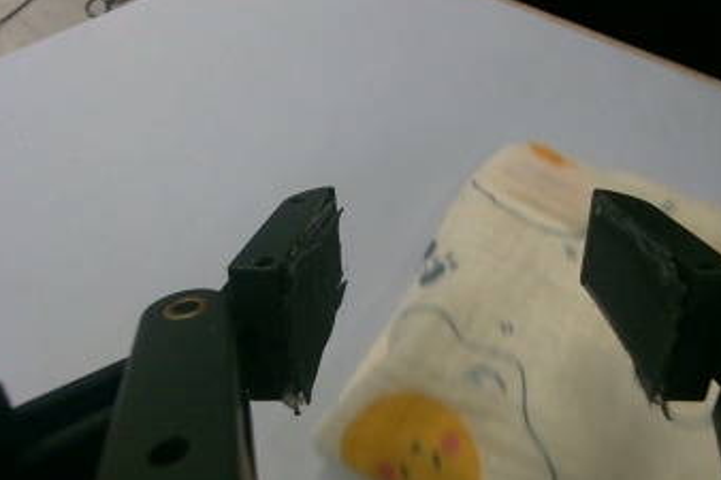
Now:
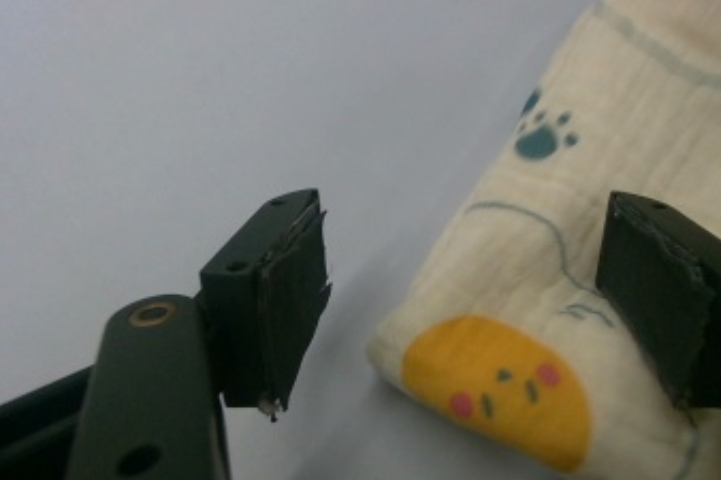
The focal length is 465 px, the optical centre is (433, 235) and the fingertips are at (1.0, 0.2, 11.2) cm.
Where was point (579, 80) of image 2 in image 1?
[461, 229]
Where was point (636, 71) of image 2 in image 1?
[500, 223]
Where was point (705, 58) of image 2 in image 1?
[545, 217]
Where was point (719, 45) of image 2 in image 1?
[553, 209]
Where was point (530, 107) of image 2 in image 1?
[429, 254]
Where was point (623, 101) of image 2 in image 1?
[492, 241]
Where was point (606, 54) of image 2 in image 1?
[480, 212]
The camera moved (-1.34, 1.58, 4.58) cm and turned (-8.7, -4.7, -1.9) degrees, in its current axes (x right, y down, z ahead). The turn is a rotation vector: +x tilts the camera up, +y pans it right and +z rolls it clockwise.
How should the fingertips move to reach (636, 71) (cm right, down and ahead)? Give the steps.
In image 1: (500, 223)
Lens distortion: small
Without the rotation = (500, 223) rotated by (8.7, 4.7, 1.9) degrees = (542, 154)
Shift in x = 542 - 636 = -94 px
Pixels from centre = 542 - 433 = 109 px
Depth = (focal length * move right - pixels from centre * move ahead) / shift = (465 * (-1.34) - 109 * 4.58) / (-94) = (-623.1 - 499.22) / (-94) = -1122.32 / (-94) = 11.9 cm
Right of the camera = (x - centre x) * depth / focal length = (636 - 433) * 11.9 / 465 = 5.2 cm
Down from the camera = (y - centre y) * depth / focal length = (71 - 235) * 11.9 / 465 = -4.2 cm
From the fingertips = (right, down, depth) - fingertips = (5.2, -4.2, 11.9) - (1.0, 0.2, 11.2) = (4.2, -4.4, 0.7) cm
If I closed now, would that point be between the fingertips? no
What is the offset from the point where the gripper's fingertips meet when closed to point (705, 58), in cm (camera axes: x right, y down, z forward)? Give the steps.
In image 1: (545, 217)
Lens distortion: small
Without the rotation = (545, 217) rotated by (8.7, 4.7, 1.9) degrees = (590, 149)
Shift in x = 590 - 705 = -115 px
Pixels from centre = 590 - 433 = 157 px
Depth = (focal length * move right - pixels from centre * move ahead) / shift = (465 * (-1.34) - 157 * 4.58) / (-115) = (-623.1 - 719.06) / (-115) = -1342.16 / (-115) = 11.7 cm
Right of the camera = (x - centre x) * depth / focal length = (705 - 433) * 11.7 / 465 = 6.8 cm
Down from the camera = (y - centre y) * depth / focal length = (58 - 235) * 11.7 / 465 = -4.5 cm
From the fingertips = (right, down, depth) - fingertips = (6.8, -4.5, 11.7) - (1.0, 0.2, 11.2) = (5.8, -4.7, 0.5) cm
If I closed now, would that point be between the fingertips? no
